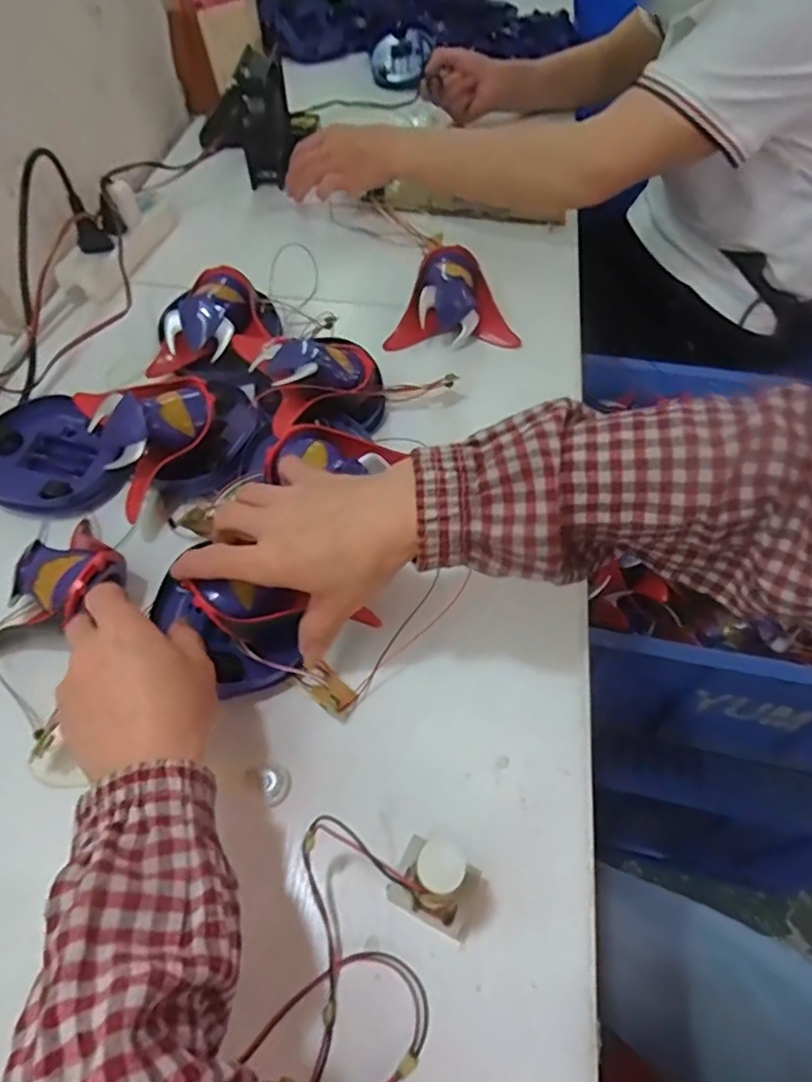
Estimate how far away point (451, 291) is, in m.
0.58
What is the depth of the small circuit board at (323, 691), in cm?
40.2
